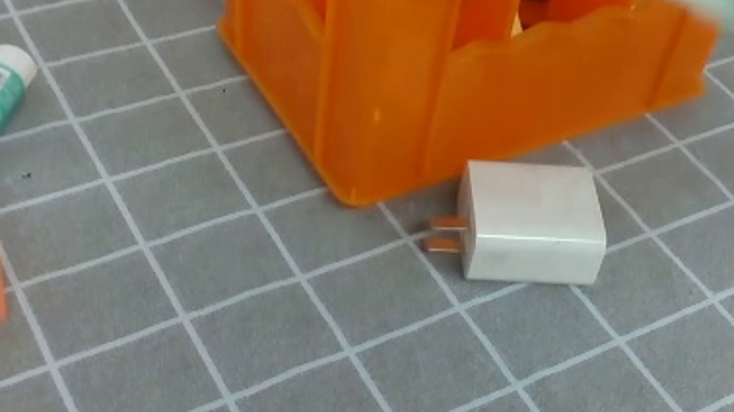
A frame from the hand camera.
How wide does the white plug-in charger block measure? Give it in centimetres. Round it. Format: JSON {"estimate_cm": 7}
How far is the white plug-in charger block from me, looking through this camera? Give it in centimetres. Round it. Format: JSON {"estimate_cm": 47}
